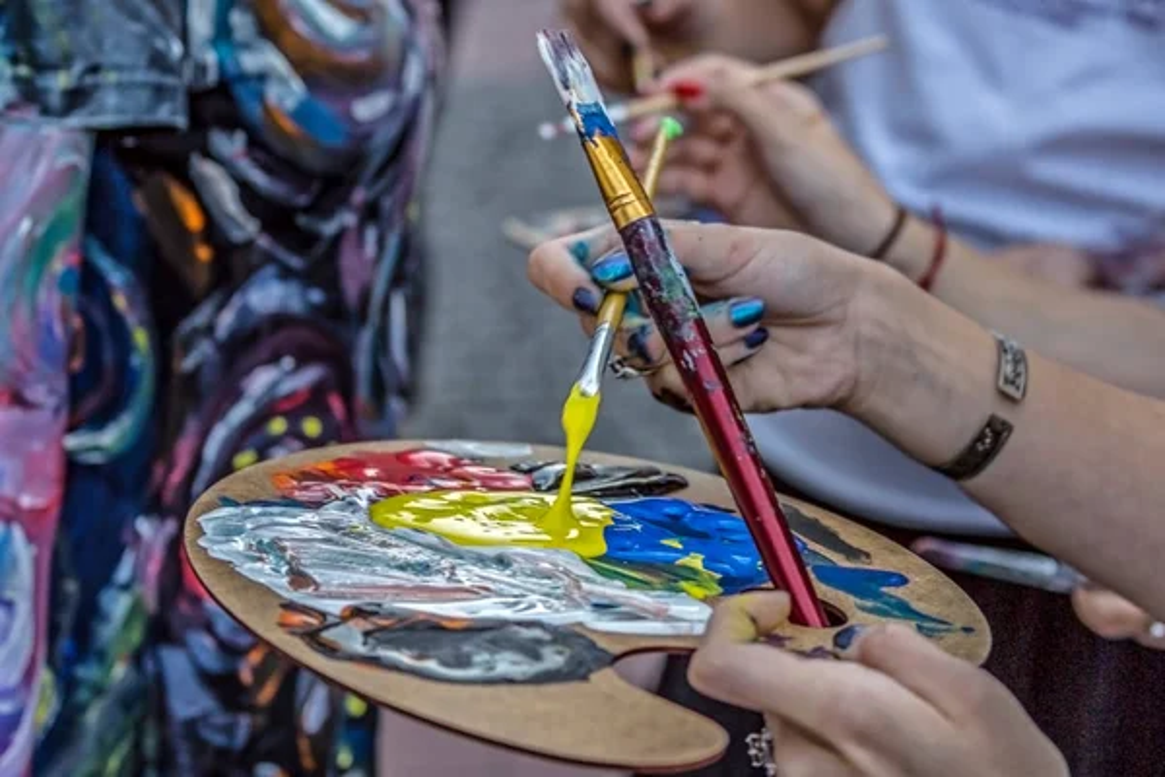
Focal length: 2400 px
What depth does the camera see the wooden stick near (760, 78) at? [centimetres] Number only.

105.0

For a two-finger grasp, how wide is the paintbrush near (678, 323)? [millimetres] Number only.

13

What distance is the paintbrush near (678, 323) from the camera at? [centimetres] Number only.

67.7

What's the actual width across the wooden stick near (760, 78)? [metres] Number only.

0.005

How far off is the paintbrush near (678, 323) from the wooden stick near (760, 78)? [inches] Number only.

15.5

